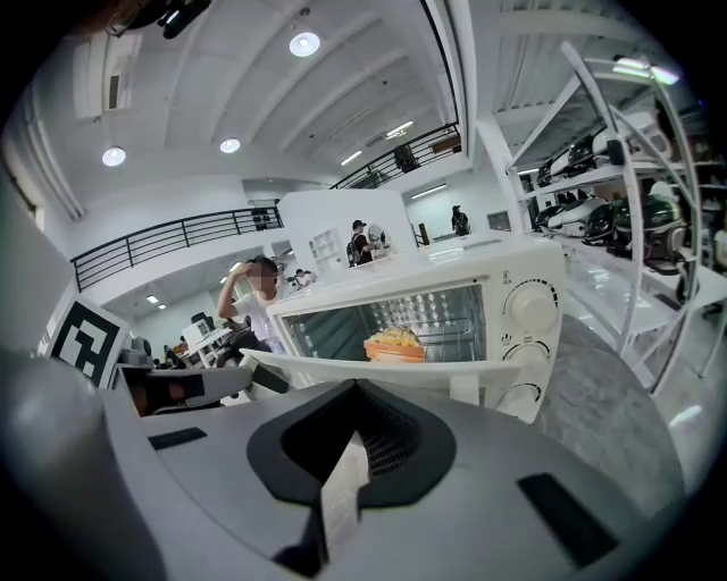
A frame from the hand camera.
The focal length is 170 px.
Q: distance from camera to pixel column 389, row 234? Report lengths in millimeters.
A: about 3566 mm
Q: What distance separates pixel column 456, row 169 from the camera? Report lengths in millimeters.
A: about 3524 mm
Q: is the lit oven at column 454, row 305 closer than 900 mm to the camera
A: yes
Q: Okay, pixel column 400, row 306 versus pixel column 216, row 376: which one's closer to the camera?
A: pixel column 216, row 376
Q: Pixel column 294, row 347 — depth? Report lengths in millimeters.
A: about 315 mm
